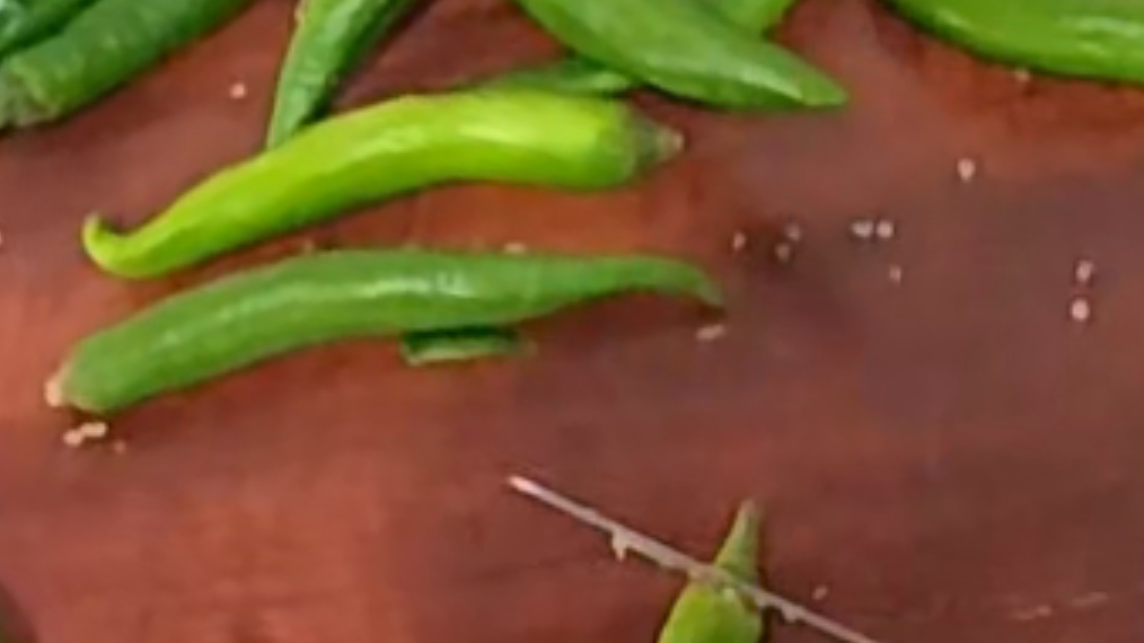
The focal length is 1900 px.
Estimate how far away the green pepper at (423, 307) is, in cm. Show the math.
Opposite edges: (48, 396), (701, 270)
Real size ≈ 14.8 cm
Size in pixels = √((701 - 48)² + (396 - 270)²) = 665 px
Distance from the camera = focal length × real size / size in pixels = 1900 × 14.8 / 665 = 42.3 cm
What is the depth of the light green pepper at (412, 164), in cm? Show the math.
Opposite edges: (81, 246), (666, 130)
Real size ≈ 13.8 cm
Size in pixels = √((666 - 81)² + (246 - 130)²) = 596 px
Distance from the camera = focal length × real size / size in pixels = 1900 × 13.8 / 596 = 44.0 cm
